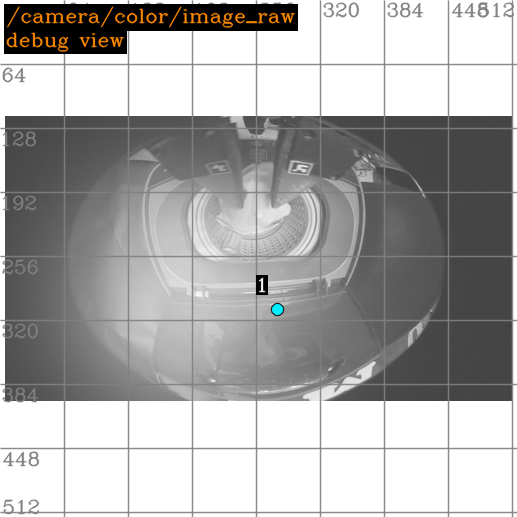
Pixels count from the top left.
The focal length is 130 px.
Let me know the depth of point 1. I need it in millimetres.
Point 1 sits about 207 mm away.

